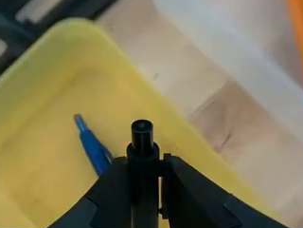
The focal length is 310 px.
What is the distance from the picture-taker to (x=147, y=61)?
21.6 centimetres

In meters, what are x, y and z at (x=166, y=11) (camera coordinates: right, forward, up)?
(0.010, 0.216, 0.071)

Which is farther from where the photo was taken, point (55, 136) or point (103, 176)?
point (55, 136)

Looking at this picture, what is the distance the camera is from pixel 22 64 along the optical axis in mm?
152

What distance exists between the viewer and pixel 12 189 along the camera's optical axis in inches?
7.96

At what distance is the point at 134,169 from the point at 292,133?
6.31 inches

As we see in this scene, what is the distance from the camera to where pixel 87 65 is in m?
0.21

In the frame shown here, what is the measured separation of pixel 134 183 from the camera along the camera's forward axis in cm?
9.7

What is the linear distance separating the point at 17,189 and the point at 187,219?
16.3cm

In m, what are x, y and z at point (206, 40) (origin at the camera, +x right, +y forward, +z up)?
(0.037, 0.217, 0.051)

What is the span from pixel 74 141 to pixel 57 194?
38 millimetres

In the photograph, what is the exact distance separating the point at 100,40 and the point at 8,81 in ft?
0.17

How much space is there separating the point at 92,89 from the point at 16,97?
5.4cm

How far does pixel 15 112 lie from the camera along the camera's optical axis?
18.8cm

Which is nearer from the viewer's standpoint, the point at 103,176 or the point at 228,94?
the point at 103,176

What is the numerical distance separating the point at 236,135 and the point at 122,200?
0.520 ft

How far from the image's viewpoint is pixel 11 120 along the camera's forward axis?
193 mm

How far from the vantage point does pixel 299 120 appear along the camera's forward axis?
0.22m

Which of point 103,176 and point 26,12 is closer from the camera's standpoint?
point 103,176

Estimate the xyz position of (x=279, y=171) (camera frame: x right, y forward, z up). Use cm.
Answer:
(8.7, 21.8, -3.9)

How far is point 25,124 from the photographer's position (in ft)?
0.68
